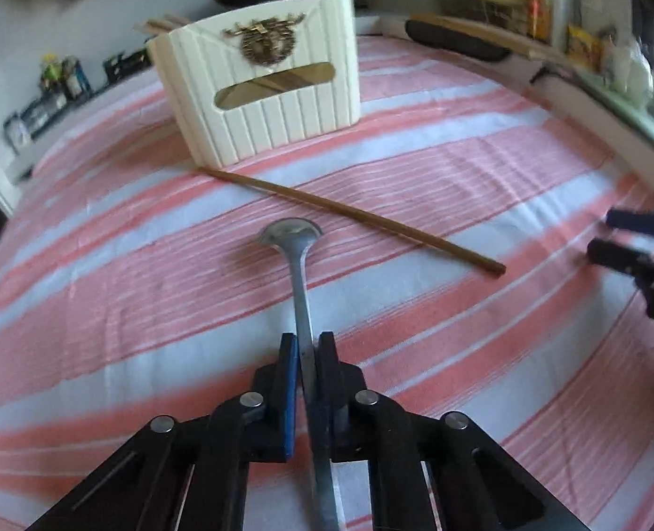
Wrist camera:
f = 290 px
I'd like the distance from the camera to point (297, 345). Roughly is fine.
~11 cm

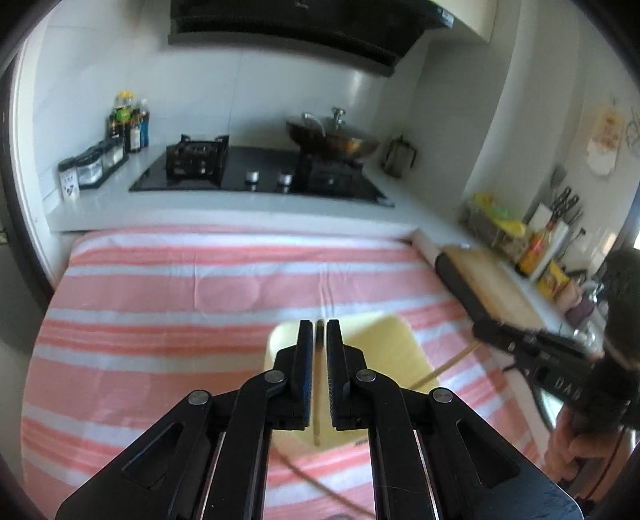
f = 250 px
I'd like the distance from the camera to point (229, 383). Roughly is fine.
~28 cm

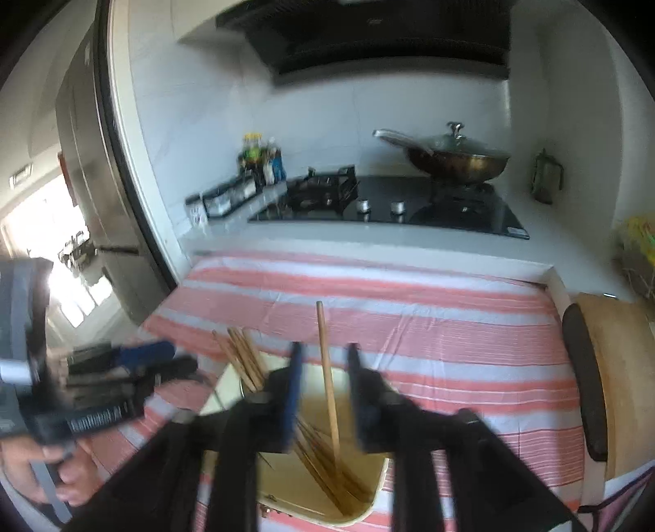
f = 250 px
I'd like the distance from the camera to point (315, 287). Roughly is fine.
~50 cm

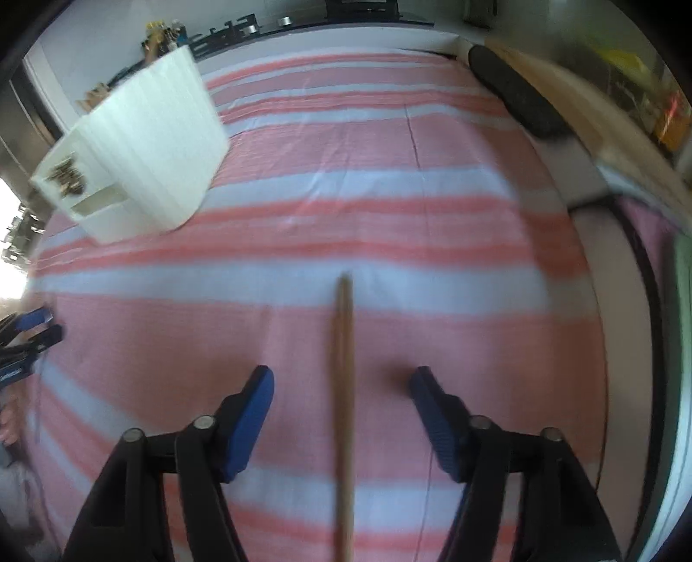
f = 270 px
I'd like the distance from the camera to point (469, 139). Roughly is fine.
~17 cm

